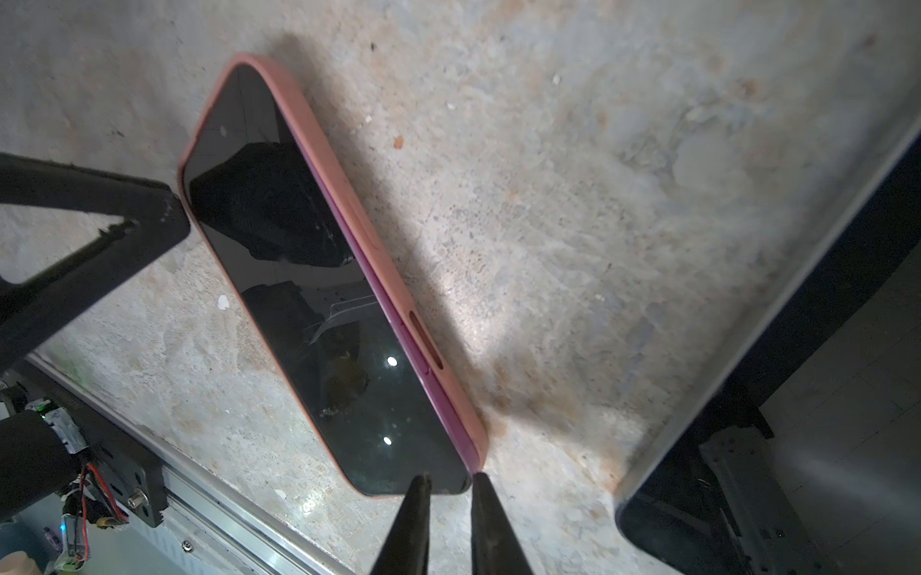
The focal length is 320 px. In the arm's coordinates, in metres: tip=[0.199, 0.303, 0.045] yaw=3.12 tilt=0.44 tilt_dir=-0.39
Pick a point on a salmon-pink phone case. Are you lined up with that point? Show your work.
Salmon-pink phone case: at (449, 400)
Spot straight below the gripper: (461, 450)
Error right in the picture ≈ -0.004 m
Error up in the picture ≈ 0.016 m
Picture right, in the arm's axes = (cos(yaw), sin(yaw)) = (cos(3.12), sin(3.12)) = (-1.000, 0.022)
Picture up, in the arm's axes = (-sin(yaw), cos(yaw)) = (-0.022, -1.000)
Move = error right * picture right + error up * picture up = -0.004 * (-1.000, 0.022) + 0.016 * (-0.022, -1.000) = (0.004, -0.016) m
Goal = tip + move = (0.199, 0.303) + (0.004, -0.016) = (0.203, 0.287) m
Length of the move = sqrt(0.004^2 + (-0.016)^2) = 0.016 m
Lined up (within 0.02 m)? 0.016 < 0.02, so yes
